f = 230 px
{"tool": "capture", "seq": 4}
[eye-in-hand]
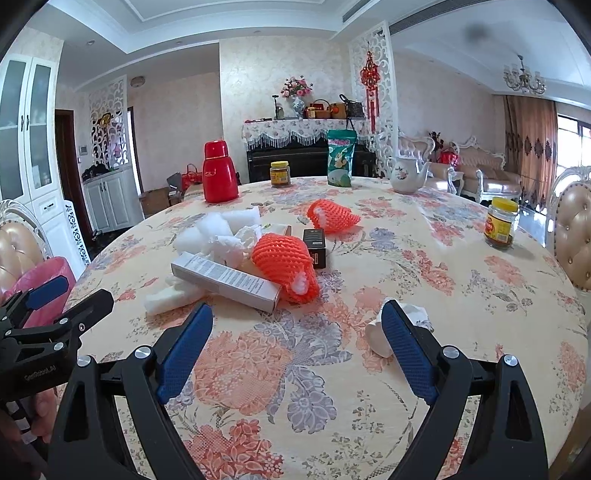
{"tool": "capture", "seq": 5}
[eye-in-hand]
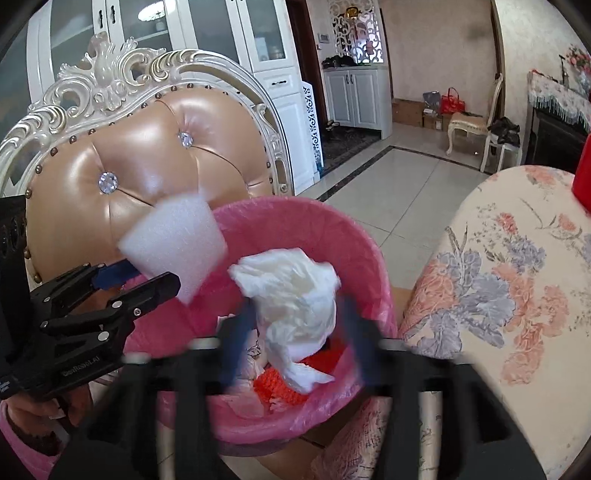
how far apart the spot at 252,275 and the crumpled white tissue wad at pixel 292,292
0.023 metres
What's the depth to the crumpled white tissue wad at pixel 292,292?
0.117 metres
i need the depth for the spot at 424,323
0.159 metres
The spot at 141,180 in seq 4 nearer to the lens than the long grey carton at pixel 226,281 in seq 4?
no
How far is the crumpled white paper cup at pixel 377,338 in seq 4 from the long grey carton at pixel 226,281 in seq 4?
0.198 metres
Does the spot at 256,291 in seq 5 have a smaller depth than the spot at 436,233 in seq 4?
yes
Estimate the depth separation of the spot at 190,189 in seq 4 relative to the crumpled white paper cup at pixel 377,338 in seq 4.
2.733 metres
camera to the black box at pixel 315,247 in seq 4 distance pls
0.380 metres
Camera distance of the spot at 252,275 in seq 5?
0.120 metres
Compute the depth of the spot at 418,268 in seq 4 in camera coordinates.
0.360 metres
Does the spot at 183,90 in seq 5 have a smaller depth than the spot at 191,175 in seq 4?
yes
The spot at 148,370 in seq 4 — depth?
0.062 metres
